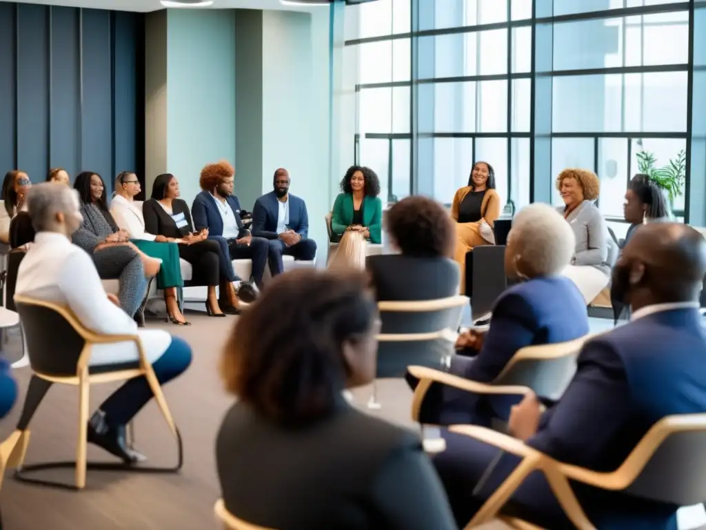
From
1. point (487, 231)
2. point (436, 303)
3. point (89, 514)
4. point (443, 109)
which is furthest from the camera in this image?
point (443, 109)

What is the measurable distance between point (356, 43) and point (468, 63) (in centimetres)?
171

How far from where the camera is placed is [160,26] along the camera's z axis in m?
14.2

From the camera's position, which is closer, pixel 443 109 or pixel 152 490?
pixel 152 490

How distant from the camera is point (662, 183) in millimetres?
10195

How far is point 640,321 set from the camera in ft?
8.38

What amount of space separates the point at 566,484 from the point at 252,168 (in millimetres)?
12107

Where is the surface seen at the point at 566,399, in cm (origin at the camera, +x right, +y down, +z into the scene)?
(53, 33, 253)

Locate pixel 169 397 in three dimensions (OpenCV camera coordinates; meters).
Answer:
(-1.13, 0.82, 6.25)

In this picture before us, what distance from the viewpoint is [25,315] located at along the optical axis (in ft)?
14.4

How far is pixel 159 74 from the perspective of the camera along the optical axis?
46.8 ft

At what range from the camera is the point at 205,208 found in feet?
32.7

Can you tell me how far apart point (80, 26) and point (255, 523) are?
1336 cm

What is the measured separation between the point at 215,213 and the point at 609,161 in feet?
14.9

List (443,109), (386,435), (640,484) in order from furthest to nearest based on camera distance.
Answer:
1. (443,109)
2. (640,484)
3. (386,435)

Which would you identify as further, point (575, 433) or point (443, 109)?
point (443, 109)

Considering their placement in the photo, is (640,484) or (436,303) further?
(436,303)

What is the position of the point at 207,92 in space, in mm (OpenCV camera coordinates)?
(-2079, -2462, 14469)

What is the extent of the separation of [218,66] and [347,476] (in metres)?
13.4

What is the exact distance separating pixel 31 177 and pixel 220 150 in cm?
263

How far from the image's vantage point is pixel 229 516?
1.90m

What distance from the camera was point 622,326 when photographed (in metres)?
2.54

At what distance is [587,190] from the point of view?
305 inches
